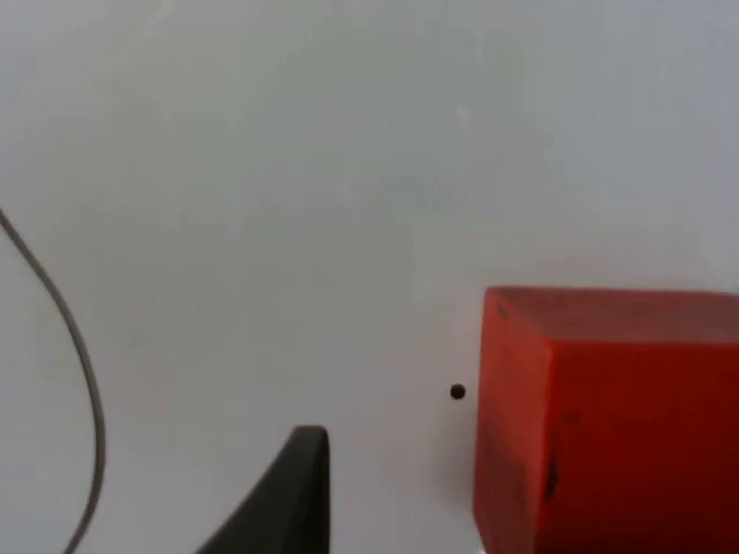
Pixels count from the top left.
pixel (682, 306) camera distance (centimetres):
12.5
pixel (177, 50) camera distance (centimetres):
14.0
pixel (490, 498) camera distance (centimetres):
13.3
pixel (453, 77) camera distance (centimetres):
13.9
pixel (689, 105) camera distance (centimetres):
13.9
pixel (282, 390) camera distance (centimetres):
14.7
